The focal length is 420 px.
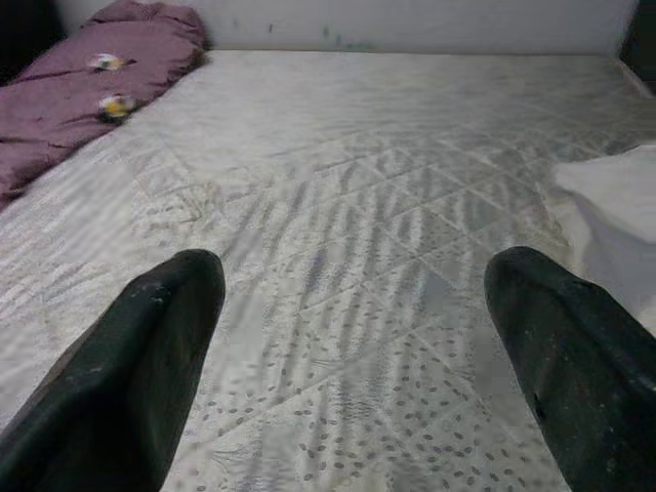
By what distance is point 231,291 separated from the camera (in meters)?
0.550

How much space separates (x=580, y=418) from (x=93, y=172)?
91.5 cm

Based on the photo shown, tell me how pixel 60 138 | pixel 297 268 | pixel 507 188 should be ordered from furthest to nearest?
pixel 60 138, pixel 507 188, pixel 297 268

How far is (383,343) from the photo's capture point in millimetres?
477

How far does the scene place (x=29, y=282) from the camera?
59.0 cm

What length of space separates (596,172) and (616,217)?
10.3cm

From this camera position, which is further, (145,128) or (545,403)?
(145,128)

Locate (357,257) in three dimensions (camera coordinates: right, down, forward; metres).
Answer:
(0.038, 0.016, 0.587)

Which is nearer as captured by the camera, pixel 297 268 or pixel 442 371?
pixel 442 371

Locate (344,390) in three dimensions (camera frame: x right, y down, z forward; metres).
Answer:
(0.015, 0.150, 0.436)

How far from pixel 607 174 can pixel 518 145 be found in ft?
0.998

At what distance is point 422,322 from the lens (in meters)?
0.497

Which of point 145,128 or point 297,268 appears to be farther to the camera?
point 145,128

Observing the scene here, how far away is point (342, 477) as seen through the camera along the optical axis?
1.225ft

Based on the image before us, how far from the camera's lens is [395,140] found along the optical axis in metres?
0.834

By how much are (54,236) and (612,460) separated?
0.776 metres

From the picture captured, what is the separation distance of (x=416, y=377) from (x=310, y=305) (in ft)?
0.513

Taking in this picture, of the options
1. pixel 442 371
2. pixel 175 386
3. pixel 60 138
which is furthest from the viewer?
pixel 60 138

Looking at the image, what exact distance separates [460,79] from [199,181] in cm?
70.7

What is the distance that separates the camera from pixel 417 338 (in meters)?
0.481

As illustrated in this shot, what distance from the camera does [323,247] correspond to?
1.987ft

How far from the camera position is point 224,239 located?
633mm

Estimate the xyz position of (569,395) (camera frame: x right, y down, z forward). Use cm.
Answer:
(4.0, 2.5, 6.9)
